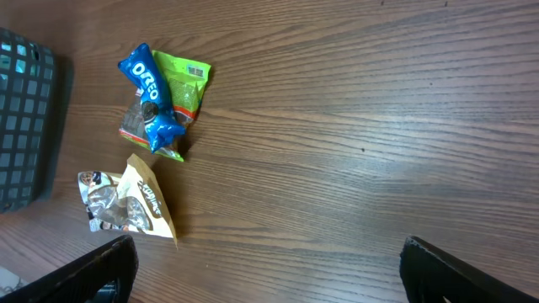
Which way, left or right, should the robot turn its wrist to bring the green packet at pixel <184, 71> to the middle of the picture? left
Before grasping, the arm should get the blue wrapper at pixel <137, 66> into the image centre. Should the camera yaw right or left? left
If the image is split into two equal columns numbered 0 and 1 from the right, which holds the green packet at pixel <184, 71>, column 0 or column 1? column 1
